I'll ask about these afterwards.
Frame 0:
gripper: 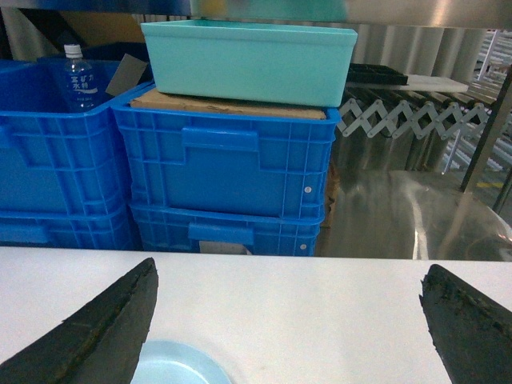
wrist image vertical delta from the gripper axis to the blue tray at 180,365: down: 251 mm
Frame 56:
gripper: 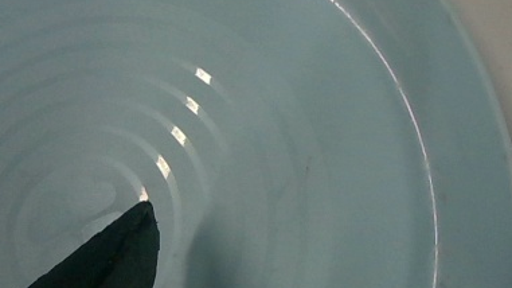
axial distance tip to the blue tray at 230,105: 27 mm
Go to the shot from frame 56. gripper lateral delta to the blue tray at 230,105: left: 32 mm
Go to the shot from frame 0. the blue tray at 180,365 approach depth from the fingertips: 124 mm
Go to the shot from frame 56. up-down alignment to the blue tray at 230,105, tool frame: up: 9 mm
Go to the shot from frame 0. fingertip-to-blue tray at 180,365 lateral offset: left: 95 mm
